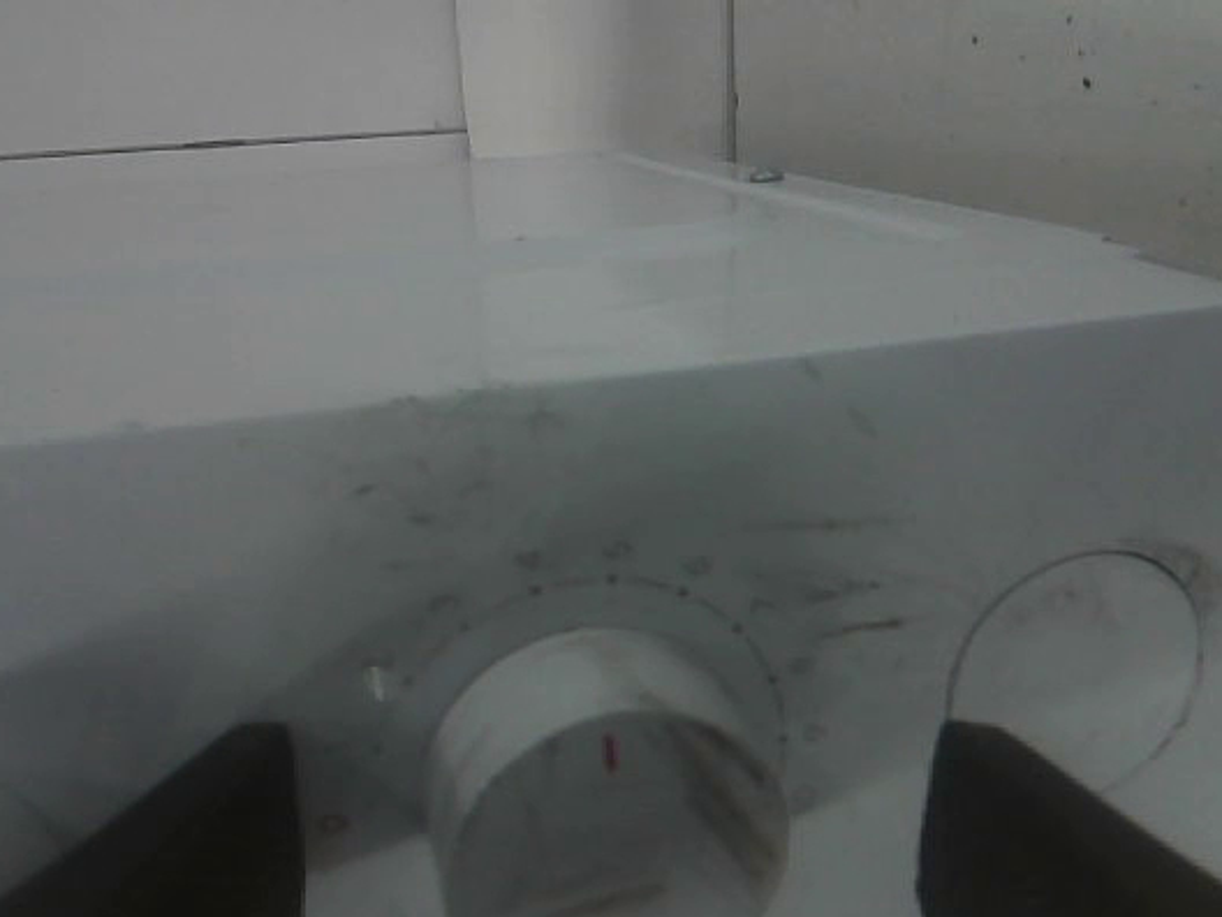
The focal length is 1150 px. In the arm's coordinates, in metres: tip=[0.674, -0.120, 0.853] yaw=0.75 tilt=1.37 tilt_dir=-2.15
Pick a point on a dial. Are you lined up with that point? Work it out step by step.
Dial: at (607, 816)
Where the gripper would land if it went straight down: (603, 813)
Gap right in the picture ≈ 0.003 m
Gap up in the picture ≈ 0.004 m
Picture right, in the arm's axes = (cos(yaw), sin(yaw)) = (cos(0.75), sin(0.75)) = (0.732, 0.682)
Picture up, in the arm's axes = (-sin(yaw), cos(yaw)) = (-0.682, 0.732)
Move = gap right * picture right + gap up * picture up = 0.003 * (0.732, 0.682) + 0.004 * (-0.682, 0.732) = (-0.001, 0.005) m
New position = tip + move = (0.674, -0.120) + (-0.001, 0.005) = (0.673, -0.115) m
Length of the move = sqrt((-0.001)^2 + 0.005^2) = 0.005 m
Lined up (within 0.02 m)? 0.005 < 0.02, so yes
